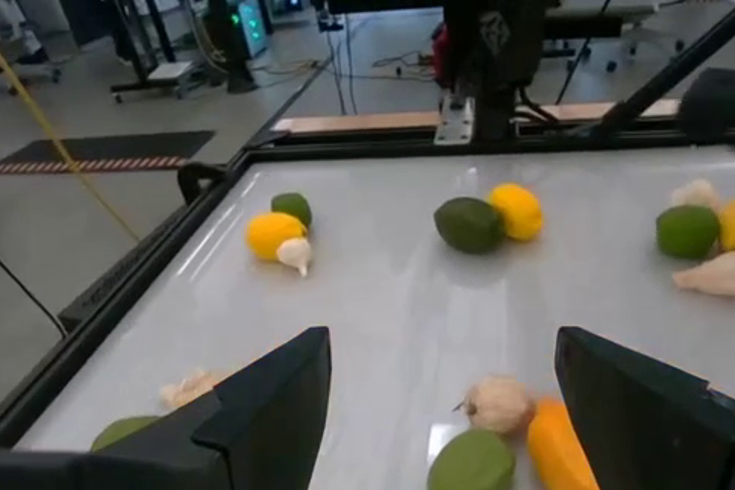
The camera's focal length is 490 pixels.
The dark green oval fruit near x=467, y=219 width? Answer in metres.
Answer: roughly 0.066 metres
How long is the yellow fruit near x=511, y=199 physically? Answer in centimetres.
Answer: roughly 6.2 centimetres
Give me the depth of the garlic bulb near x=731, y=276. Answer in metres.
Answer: roughly 0.401 metres
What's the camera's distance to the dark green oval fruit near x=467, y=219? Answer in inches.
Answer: roughly 18.9 inches
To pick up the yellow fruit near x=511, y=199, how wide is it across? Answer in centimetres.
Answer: roughly 4.0 centimetres
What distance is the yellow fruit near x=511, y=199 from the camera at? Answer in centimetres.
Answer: roughly 49.7 centimetres
